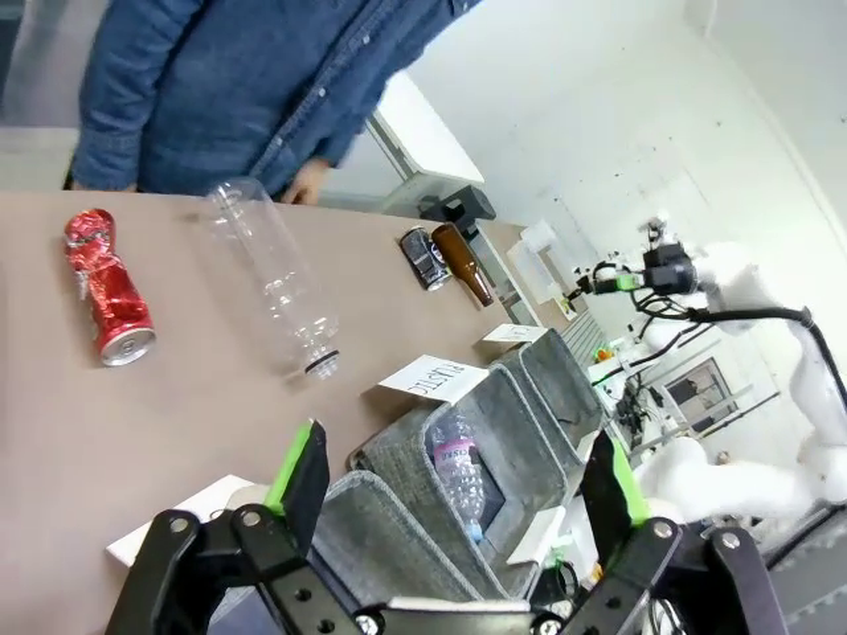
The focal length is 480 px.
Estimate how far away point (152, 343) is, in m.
0.384
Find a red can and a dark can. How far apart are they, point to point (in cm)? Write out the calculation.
Red can: pixel (125, 336), depth ≈ 32.2 cm
Dark can: pixel (418, 248), depth ≈ 84.6 cm
Offset in the image plane ≈ 26.6 cm
Depth offset = 84.6 − 32.2 = 52.4 cm
Distance = √(offset in the image plane² + depth offset²) = √(26.6² + 52.4²) = 58.8 cm
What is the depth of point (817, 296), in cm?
248.2
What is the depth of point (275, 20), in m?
0.444
